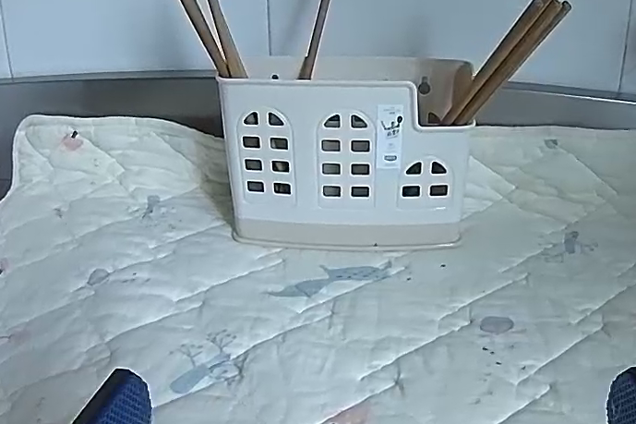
To fit around the white utensil holder at (342, 159), the fingers should spread 187 mm.
